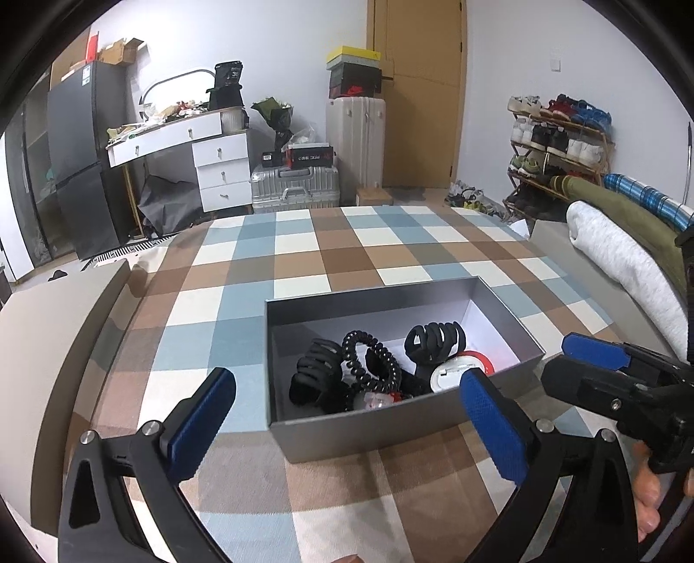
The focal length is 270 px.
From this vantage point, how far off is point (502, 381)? approximately 0.147 meters
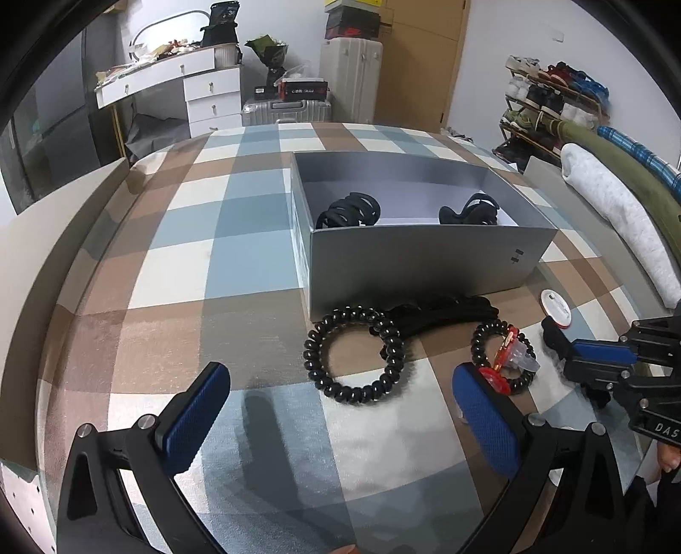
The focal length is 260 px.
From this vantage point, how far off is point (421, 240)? approximately 0.120 meters
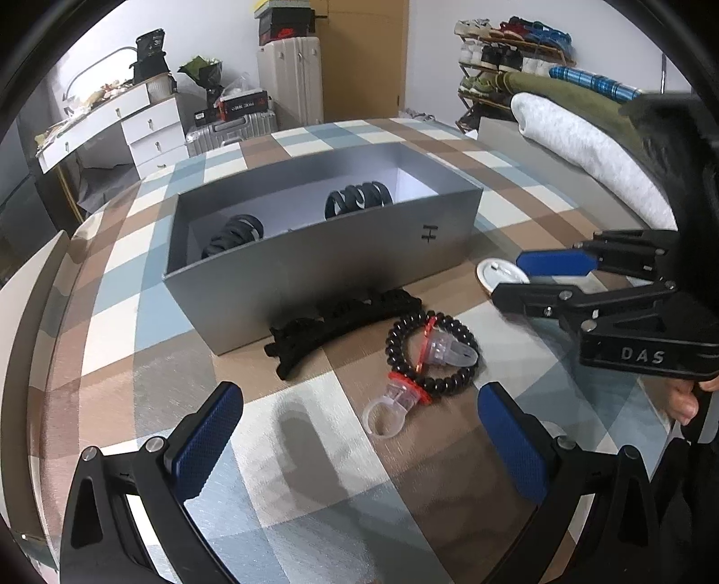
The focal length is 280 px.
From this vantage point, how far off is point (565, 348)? approximately 0.150 meters
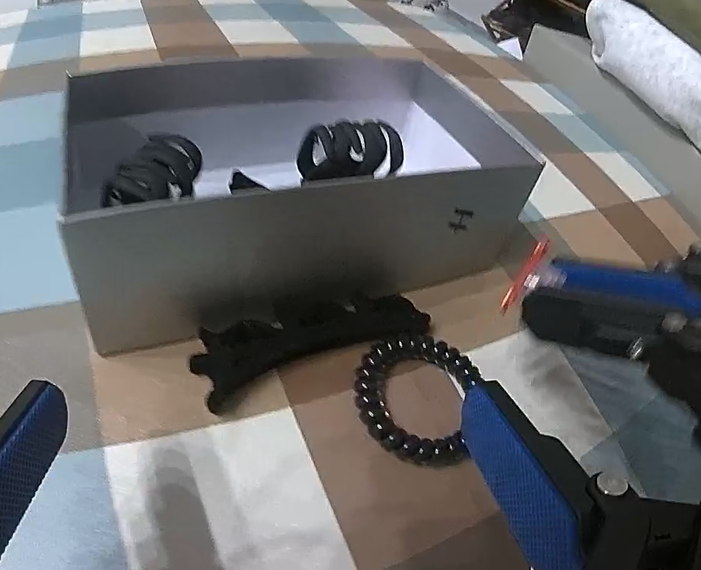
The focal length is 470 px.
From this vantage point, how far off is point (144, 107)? approximately 0.181 meters
